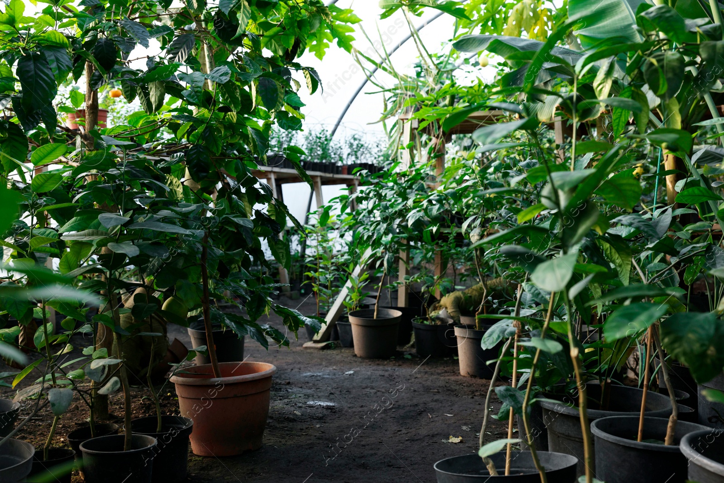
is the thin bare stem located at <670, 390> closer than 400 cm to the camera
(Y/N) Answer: Y
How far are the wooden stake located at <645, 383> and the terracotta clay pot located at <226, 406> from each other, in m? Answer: ~1.463 m
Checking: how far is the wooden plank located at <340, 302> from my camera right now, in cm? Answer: ~489.1 cm
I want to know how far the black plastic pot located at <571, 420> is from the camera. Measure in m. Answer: ~2.153 m
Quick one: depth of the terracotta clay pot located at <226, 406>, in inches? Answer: ~101.8 in
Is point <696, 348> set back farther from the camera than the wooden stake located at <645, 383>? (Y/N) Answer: N
